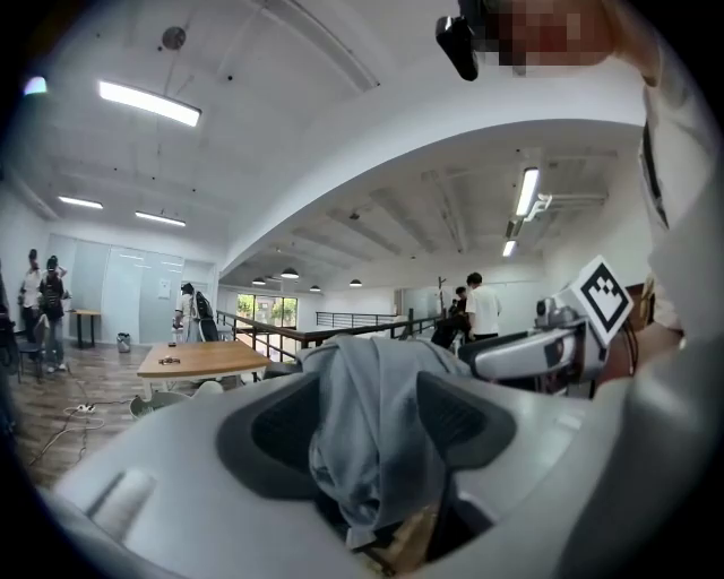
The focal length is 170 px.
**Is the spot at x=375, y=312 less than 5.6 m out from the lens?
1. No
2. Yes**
1. No

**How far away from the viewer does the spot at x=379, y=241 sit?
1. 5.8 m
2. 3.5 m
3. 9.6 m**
1. 5.8 m

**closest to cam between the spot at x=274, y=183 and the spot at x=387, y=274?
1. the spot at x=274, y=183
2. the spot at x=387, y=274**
1. the spot at x=274, y=183

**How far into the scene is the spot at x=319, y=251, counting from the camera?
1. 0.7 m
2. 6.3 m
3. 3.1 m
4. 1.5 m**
2. 6.3 m

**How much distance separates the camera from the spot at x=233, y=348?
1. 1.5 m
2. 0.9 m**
1. 1.5 m

